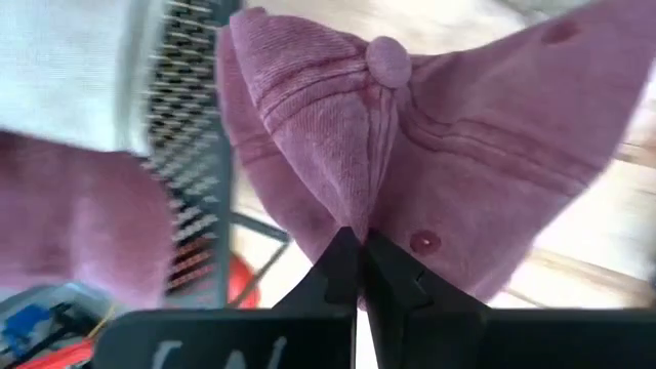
Grasp planning: width of the top button located at [387, 57]?
1.9 centimeters

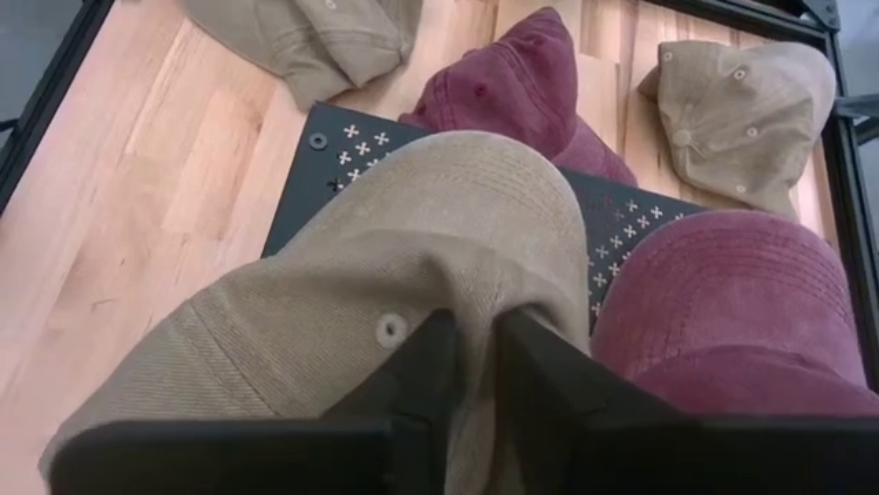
Grasp planning: width of the tan hat located at [743, 98]?
17.0 centimeters

